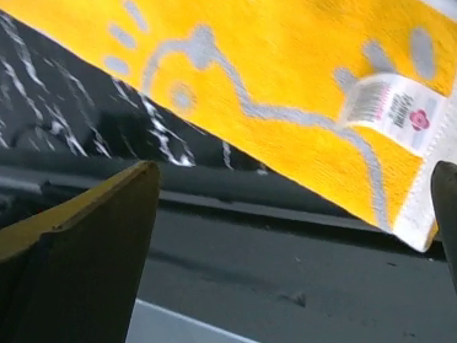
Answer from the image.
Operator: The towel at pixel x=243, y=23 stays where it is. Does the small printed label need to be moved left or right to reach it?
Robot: left
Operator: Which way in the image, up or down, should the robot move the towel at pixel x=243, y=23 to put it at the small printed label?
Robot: down
